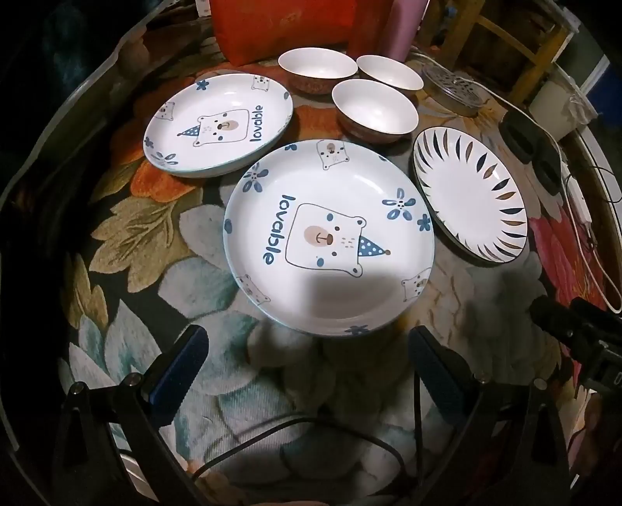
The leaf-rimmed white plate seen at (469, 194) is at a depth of 0.262m.
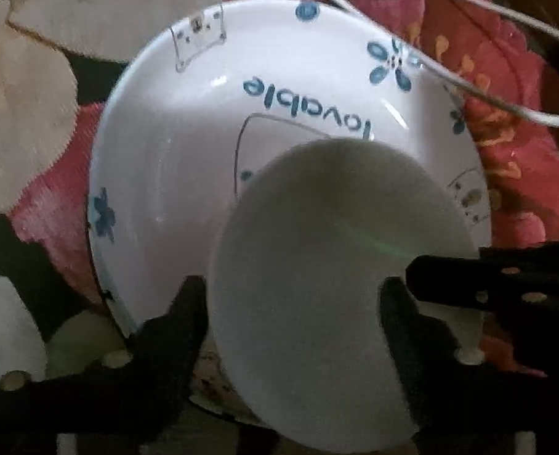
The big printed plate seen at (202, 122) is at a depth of 0.162m.
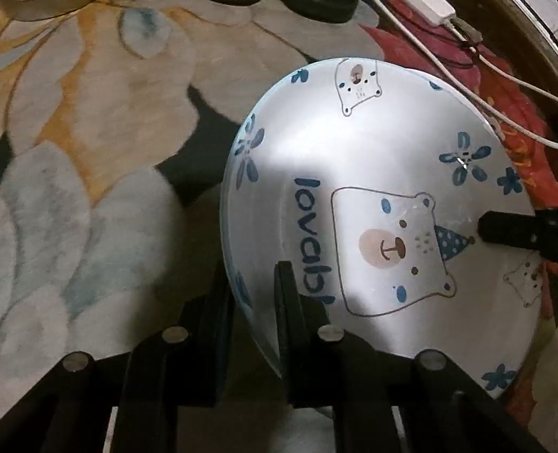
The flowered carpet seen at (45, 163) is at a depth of 0.177m.
